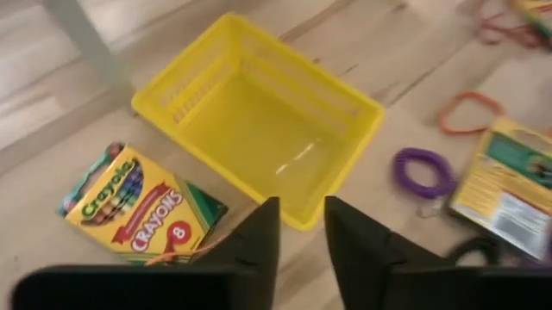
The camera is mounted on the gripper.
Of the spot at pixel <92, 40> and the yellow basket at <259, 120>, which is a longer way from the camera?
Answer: The yellow basket at <259, 120>.
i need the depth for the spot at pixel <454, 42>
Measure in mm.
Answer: About 320 mm.
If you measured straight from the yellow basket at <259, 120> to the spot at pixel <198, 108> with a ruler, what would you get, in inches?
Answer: About 2.2 in.
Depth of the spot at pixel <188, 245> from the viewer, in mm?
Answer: About 208 mm.
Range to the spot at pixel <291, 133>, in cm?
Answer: About 25.8 cm.
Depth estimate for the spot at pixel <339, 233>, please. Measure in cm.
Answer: About 8.8 cm.
